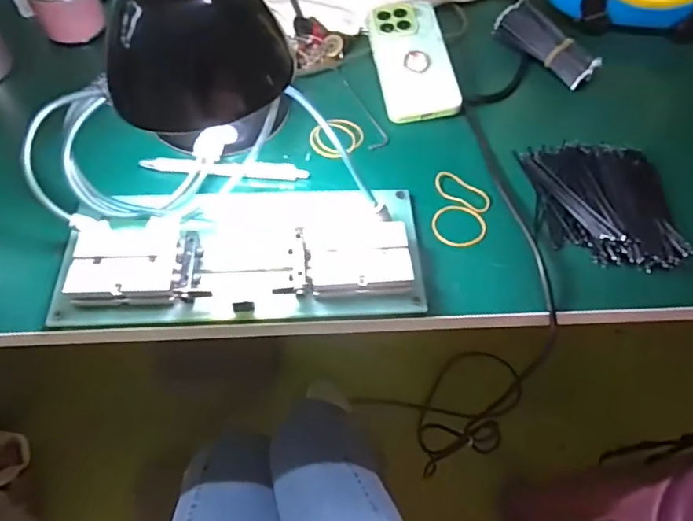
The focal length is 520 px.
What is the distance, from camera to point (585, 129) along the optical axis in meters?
0.753

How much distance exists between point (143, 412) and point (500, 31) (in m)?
0.925

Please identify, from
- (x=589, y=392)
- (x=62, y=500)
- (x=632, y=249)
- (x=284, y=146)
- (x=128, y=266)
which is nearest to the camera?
(x=128, y=266)

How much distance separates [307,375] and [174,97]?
85.9 cm

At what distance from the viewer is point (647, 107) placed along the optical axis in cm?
69.8

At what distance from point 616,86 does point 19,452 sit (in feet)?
3.648

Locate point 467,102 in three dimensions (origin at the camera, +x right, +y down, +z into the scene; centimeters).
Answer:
(12.3, -16.1, 53.1)

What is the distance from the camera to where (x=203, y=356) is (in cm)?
107.0

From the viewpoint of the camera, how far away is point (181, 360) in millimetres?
1061

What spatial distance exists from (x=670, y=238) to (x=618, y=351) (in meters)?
0.936

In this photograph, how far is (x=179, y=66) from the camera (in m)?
0.283

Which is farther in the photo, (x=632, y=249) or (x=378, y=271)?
(x=632, y=249)

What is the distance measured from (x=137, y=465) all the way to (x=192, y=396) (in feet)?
0.542

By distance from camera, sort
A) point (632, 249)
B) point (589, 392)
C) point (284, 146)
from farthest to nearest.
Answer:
1. point (589, 392)
2. point (284, 146)
3. point (632, 249)

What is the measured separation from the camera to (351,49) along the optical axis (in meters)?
0.563

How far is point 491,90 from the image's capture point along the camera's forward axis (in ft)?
1.770

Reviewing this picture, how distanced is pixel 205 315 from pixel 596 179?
358 mm

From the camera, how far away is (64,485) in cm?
98.5

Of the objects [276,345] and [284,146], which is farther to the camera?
[276,345]

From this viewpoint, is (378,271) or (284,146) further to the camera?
(284,146)

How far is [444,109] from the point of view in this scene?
0.514m

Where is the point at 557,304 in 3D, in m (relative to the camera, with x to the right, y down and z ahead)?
(0.168, 0.035, 0.415)

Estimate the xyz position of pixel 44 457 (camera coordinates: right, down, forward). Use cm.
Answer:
(-56.1, 36.6, 96.8)
